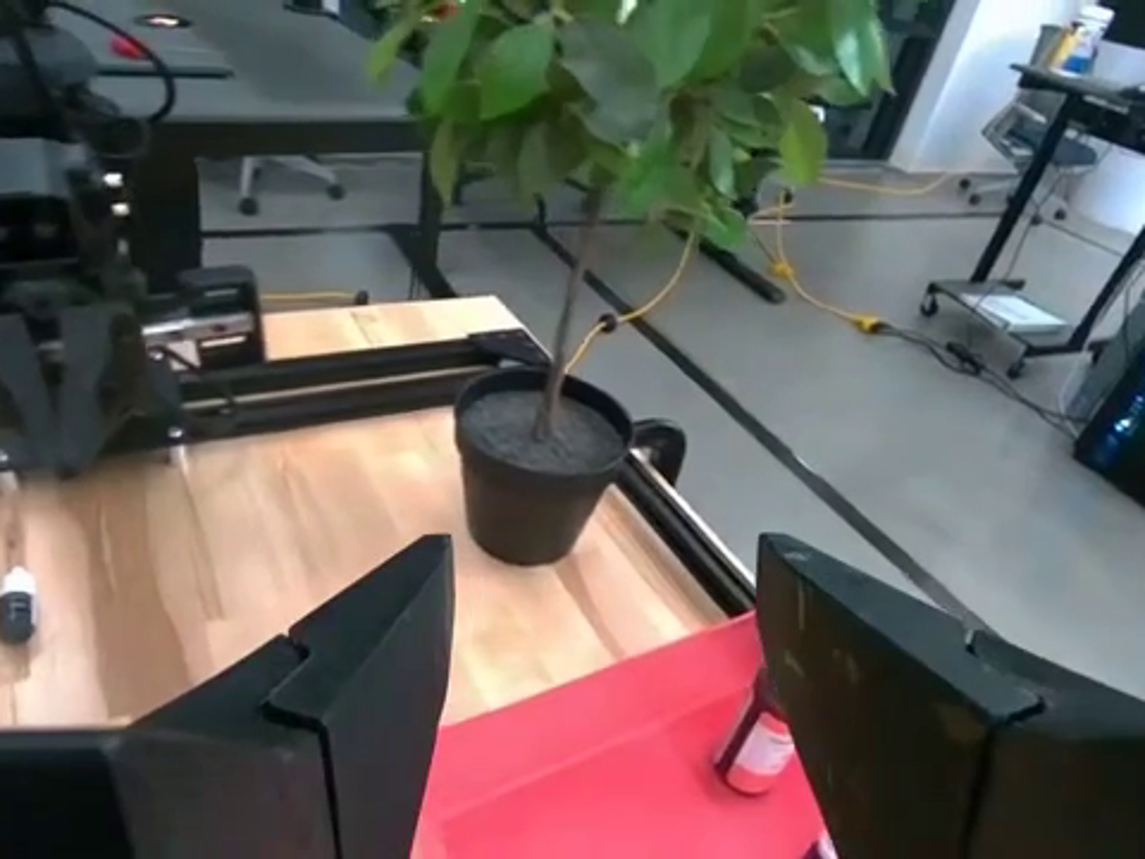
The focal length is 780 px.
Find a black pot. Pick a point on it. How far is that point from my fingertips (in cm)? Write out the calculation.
Where the fingertips would meet: pixel (613, 563), depth ≈ 10.9 cm
Black pot: pixel (545, 466), depth ≈ 49.4 cm
Forward = object depth - fingertip depth = 49.4 - 10.9 = 38.5 cm
Right of the fingertips ≈ -0.7 cm
Down from the fingertips ≈ 0.3 cm
Distance = √(forward² + right² + down²) = √(38.5² + (-0.7)² + 0.3²) = 38.5 cm
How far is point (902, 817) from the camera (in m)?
0.071
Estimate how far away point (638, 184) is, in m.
0.329
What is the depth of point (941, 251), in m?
3.791
